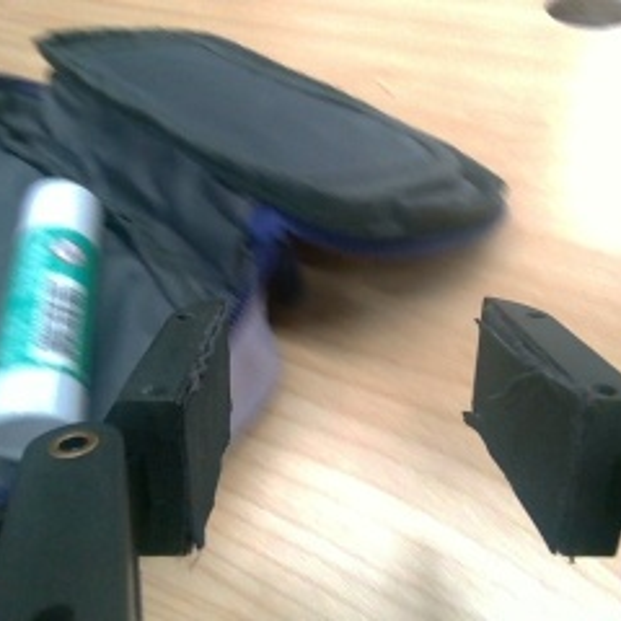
To fit around the glue stick seen at (32, 399), the fingers should spread 2.5 cm.
The glue stick seen at (32, 399) lies at roughly 14.3 cm from the camera.
